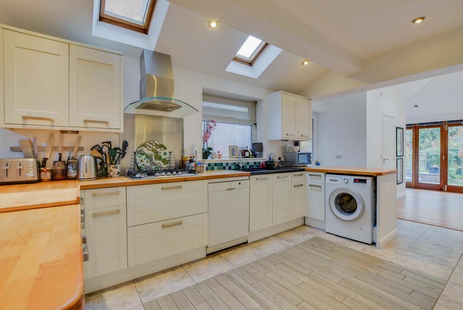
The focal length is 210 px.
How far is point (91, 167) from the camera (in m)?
2.049
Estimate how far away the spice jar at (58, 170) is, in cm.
205.7
